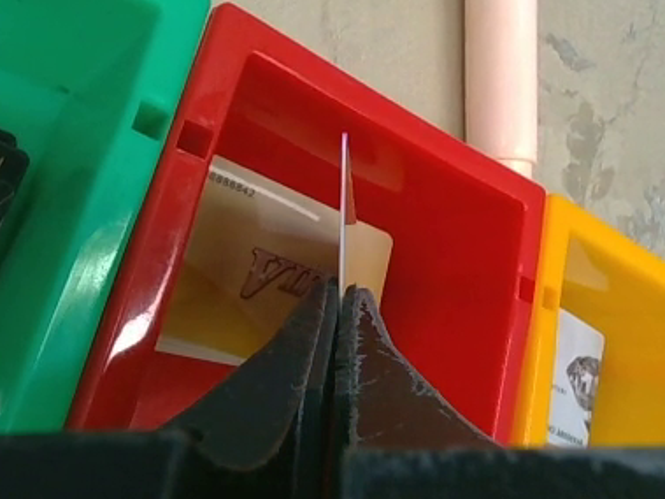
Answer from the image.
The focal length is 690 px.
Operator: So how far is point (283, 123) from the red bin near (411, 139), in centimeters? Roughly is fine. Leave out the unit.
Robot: 4
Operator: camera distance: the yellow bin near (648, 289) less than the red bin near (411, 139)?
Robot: no
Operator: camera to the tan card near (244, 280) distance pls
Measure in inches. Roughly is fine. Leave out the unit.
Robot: 8
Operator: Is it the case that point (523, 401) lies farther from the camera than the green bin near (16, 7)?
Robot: yes
